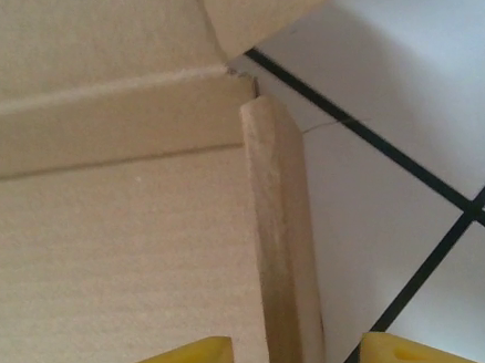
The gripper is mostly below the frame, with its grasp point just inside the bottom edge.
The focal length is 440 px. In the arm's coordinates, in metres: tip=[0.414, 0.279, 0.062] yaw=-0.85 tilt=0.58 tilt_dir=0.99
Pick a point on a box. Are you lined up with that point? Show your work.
Box: at (121, 201)
Going straight down, the gripper lands at: (320, 319)
Gap right in the picture ≈ -0.066 m
Gap up in the picture ≈ 0.038 m
Picture right, in the arm's axes = (cos(yaw), sin(yaw)) = (cos(-0.85), sin(-0.85)) = (0.660, -0.751)
Picture up, in the arm's axes = (-sin(yaw), cos(yaw)) = (0.751, 0.660)
Move = gap right × picture right + gap up × picture up = -0.066 × (0.660, -0.751) + 0.038 × (0.751, 0.660) = (-0.015, 0.075) m
Target = tip + move = (0.414, 0.279) + (-0.015, 0.075) = (0.399, 0.354) m
Length of the move = √((-0.015)² + 0.075²) = 0.076 m
Lined up (within 0.02 m)? 0.076 ≥ 0.02, so no
